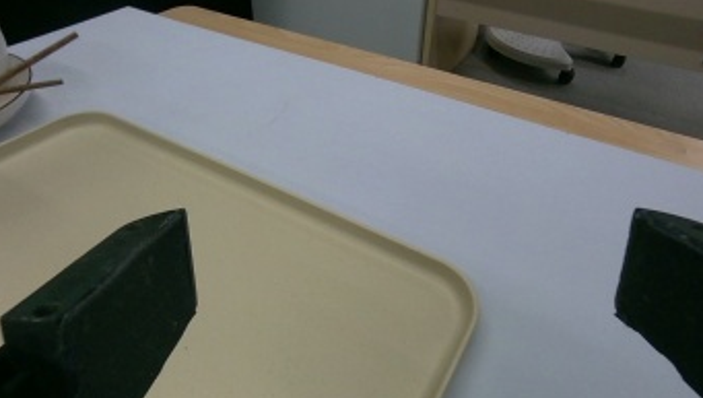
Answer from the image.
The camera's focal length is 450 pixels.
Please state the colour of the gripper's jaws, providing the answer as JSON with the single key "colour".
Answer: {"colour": "black"}
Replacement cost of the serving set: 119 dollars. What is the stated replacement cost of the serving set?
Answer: The stated replacement cost is 119 dollars.
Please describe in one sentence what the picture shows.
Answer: The picture shows a shallow tray with rounded corners on a covered table, with part of a dish and two thin sticks at the upper left and two gripper jaws in the foreground.
I'm trying to figure out if the surface at (172,168) or the tray at (238,258) is closer to the camera. Which?
Answer: The tray at (238,258) is nearer.
How far are the surface at (40,203) and the tray at (238,258) from each other?
Answer: About 157 mm apart.
Could you estimate how far the surface at (93,203) is from the camera?
Answer: Estimated at 319 mm.
Which is closer to where the photo was taken from, the surface at (40,203) or the surface at (530,271)?
Answer: The surface at (530,271).
